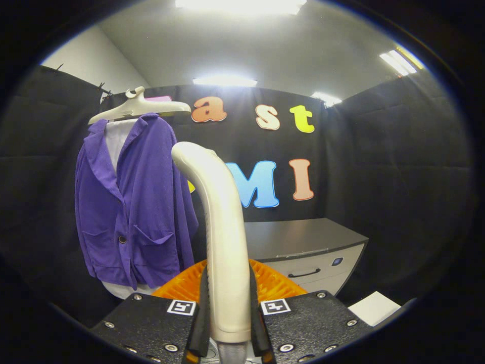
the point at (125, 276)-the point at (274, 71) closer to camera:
The point at (125, 276)
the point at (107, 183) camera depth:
32.0 centimeters
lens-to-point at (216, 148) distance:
96.8 centimeters
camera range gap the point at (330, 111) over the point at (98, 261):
77.6 centimeters
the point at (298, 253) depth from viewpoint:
40.0 centimeters
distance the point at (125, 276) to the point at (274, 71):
331.8 centimeters
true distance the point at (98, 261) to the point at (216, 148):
88.8 centimeters
